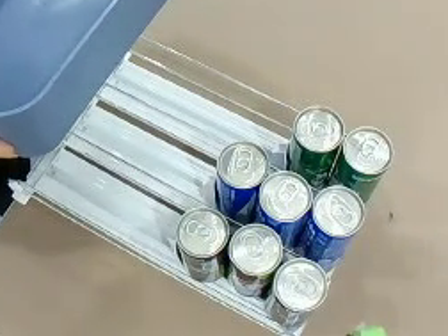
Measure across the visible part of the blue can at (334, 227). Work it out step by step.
True size ≈ 4.5 cm
Edge pixels: (312, 216), (353, 237)
Size in the image = √((353 - 312)² + (237 - 216)²) = 46 px
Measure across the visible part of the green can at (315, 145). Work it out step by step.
True size ≈ 4.6 cm
Edge pixels: (291, 139), (336, 152)
Size in the image = √((336 - 291)² + (152 - 139)²) = 47 px
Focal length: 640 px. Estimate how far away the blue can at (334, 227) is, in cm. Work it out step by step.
Depth = focal length · true size / size in the image = 640 · 4.5 / 46 = 62.6 cm
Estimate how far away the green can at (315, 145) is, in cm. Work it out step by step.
Depth = focal length · true size / size in the image = 640 · 4.6 / 47 = 62.6 cm
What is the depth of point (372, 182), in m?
0.632
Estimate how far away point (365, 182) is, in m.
0.631
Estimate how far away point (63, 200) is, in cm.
76.2
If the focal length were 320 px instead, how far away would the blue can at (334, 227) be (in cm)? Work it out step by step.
Depth = focal length · true size / size in the image = 320 · 4.5 / 46 = 31.3 cm
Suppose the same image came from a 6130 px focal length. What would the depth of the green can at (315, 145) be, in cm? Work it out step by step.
Depth = focal length · true size / size in the image = 6130 · 4.6 / 47 = 600.0 cm
